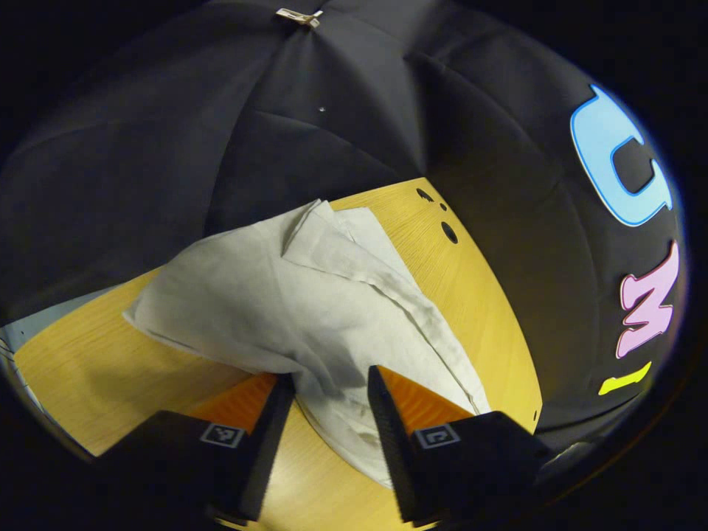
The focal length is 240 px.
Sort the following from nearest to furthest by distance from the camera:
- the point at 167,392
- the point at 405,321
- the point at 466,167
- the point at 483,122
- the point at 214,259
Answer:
1. the point at 167,392
2. the point at 214,259
3. the point at 405,321
4. the point at 483,122
5. the point at 466,167

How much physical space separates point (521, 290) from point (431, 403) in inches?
23.71

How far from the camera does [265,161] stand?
44.5 cm

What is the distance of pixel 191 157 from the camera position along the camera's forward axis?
0.303 m

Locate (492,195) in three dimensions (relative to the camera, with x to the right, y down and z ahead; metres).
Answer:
(0.322, -0.181, 0.456)

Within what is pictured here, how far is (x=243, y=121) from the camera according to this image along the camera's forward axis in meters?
0.344

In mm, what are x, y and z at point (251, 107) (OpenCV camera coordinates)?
(-192, -359, 334)

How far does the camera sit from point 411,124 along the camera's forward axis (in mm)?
434

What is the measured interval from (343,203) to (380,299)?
0.405 feet

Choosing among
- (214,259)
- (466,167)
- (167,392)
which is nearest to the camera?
(167,392)

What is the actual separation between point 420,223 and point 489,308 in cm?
23.9

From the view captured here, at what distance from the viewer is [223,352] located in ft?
0.343

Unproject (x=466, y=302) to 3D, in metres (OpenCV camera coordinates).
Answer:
(0.180, 0.064, 0.342)

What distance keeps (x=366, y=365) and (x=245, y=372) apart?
8.5 cm

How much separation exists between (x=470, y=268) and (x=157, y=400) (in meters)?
0.498

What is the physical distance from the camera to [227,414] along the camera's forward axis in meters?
0.067

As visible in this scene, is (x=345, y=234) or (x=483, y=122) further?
(x=483, y=122)

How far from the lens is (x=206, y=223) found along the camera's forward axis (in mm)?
443

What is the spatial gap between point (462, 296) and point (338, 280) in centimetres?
24.4

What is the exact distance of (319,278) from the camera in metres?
0.171

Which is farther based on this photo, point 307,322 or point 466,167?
point 466,167

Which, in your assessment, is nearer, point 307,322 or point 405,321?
point 307,322

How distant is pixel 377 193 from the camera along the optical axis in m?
0.321
